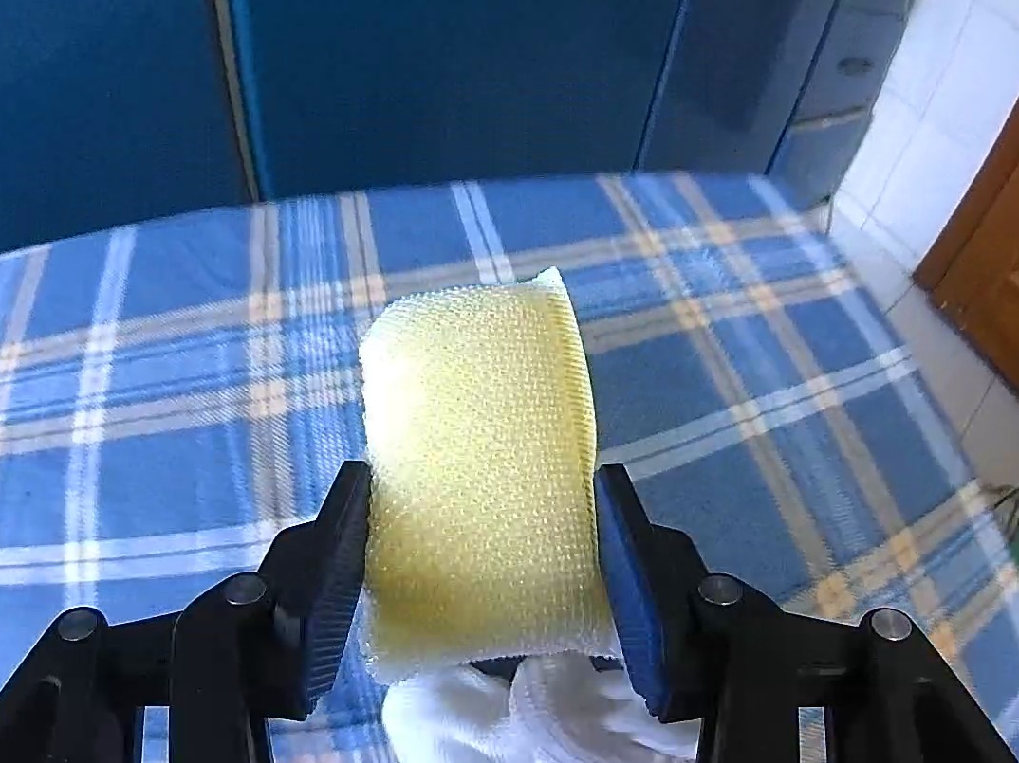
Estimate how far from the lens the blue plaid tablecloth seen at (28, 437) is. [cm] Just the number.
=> 15.5
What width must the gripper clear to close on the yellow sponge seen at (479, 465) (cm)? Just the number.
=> 4.5
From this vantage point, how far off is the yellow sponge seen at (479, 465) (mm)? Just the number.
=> 111
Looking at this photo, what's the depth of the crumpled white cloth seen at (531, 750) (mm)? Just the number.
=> 90
